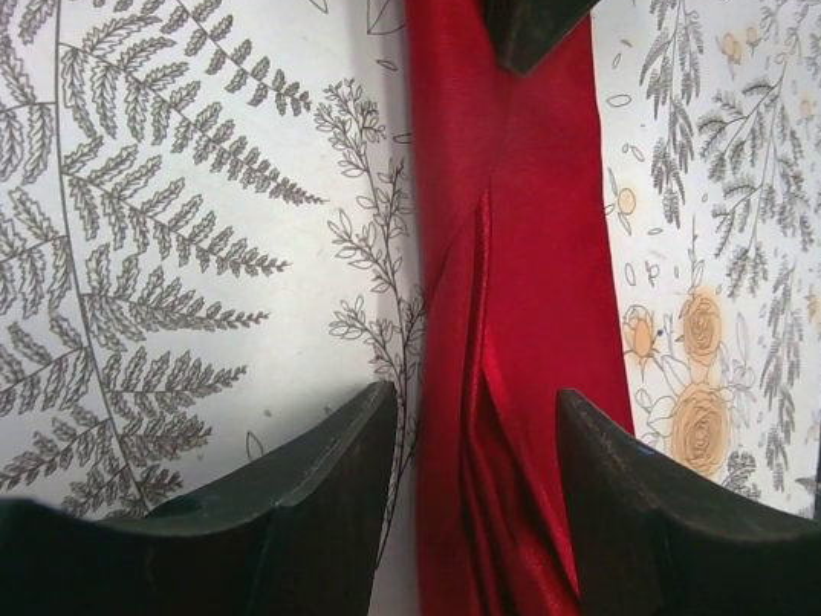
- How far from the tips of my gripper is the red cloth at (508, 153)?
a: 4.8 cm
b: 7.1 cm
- b
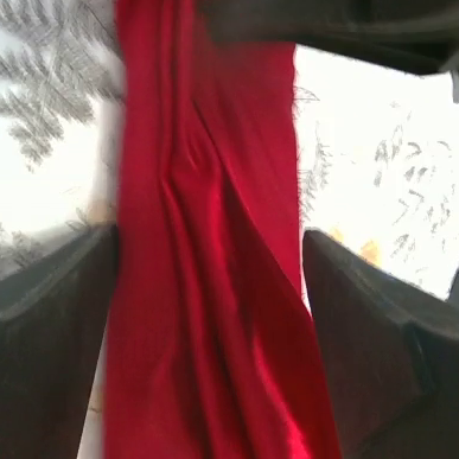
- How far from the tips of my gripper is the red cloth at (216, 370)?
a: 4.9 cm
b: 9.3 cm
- a
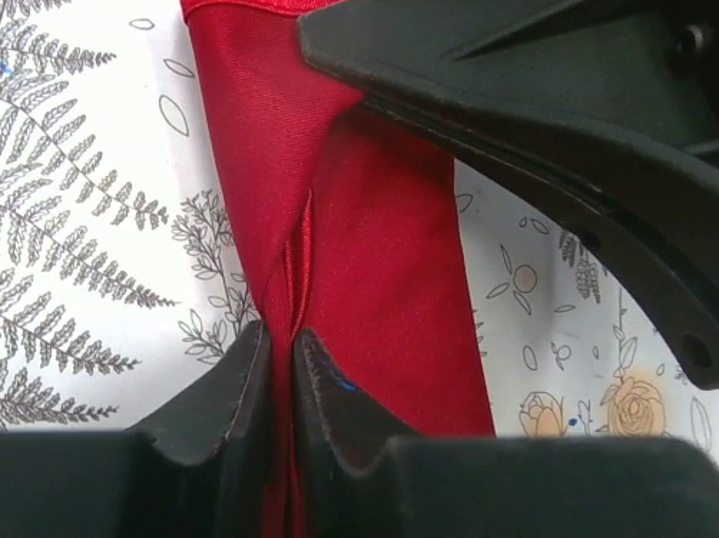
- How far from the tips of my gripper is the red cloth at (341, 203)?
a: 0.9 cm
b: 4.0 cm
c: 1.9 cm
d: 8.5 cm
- b
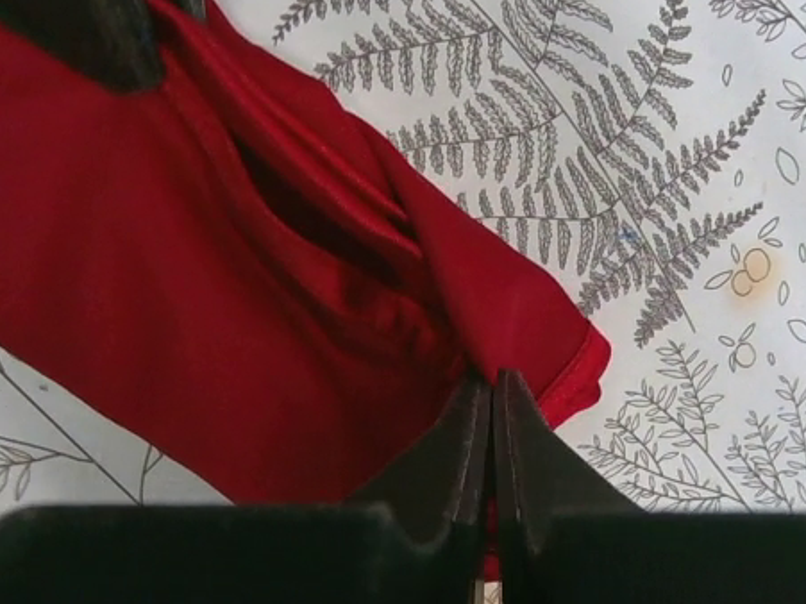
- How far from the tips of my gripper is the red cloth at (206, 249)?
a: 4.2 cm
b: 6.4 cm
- b
